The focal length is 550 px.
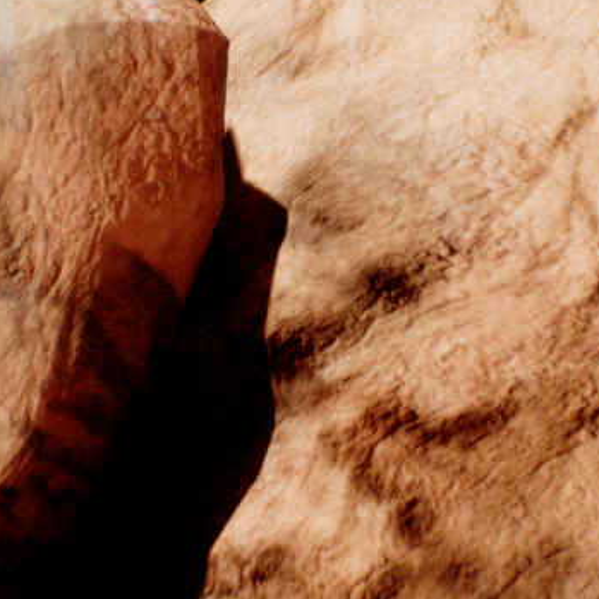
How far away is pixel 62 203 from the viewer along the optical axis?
320 cm

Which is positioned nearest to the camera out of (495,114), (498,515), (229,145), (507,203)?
(498,515)

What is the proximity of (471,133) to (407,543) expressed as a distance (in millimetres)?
2928

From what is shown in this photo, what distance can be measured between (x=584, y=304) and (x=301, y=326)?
1.91 meters

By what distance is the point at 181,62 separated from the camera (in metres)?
3.37

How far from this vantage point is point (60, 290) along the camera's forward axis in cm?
322

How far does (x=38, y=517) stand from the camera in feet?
11.0

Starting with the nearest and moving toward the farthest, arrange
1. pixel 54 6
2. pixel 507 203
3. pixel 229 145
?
pixel 54 6 < pixel 507 203 < pixel 229 145

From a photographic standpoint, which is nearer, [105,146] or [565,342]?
[105,146]

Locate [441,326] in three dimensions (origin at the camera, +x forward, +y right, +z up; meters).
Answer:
(3.70, 0.95, -0.17)

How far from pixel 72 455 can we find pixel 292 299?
5.58 ft

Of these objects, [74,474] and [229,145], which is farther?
[229,145]

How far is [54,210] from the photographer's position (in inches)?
126

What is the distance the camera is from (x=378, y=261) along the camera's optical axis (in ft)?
12.7

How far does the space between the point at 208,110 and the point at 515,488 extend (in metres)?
3.10

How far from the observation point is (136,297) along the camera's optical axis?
135 inches

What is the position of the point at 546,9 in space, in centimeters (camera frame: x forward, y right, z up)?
(513, 240, 283)

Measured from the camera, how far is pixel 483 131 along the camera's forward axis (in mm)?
4163

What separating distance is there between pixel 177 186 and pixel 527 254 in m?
2.41

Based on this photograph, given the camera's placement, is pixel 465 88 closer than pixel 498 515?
No

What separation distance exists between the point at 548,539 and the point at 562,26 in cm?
448

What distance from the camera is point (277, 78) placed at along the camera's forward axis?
16.0ft

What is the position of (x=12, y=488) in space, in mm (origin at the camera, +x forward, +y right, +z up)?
(3209, -1632, -1057)
